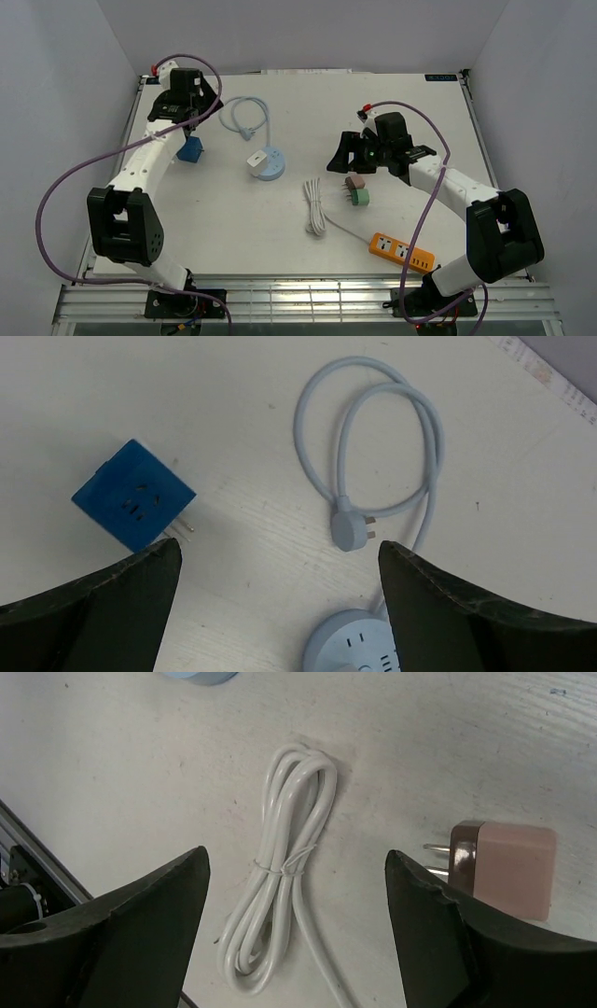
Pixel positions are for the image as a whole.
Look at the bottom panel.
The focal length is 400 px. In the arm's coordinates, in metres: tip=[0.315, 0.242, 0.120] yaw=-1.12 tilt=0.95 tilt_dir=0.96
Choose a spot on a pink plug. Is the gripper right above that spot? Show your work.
Pink plug: pixel (504, 869)
Where the gripper would land: (400, 829)
Gap right in the image ≈ 0.061 m
Gap up in the image ≈ -0.010 m
Image right, in the arm's axes = (cos(yaw), sin(yaw)) = (cos(-1.12), sin(-1.12)) = (0.436, -0.900)
Image up, in the arm's axes = (-sin(yaw), cos(yaw)) = (0.900, 0.436)
Move = gap right × image right + gap up × image up = 0.061 × (0.436, -0.900) + (-0.010) × (0.900, 0.436) = (0.018, -0.059) m
New position = tip + move = (0.315, 0.242) + (0.018, -0.059) = (0.333, 0.183) m
Distance to move = √(0.018² + (-0.059)²) = 0.062 m
Lined up (within 0.02 m)? 0.062 ≥ 0.02, so no
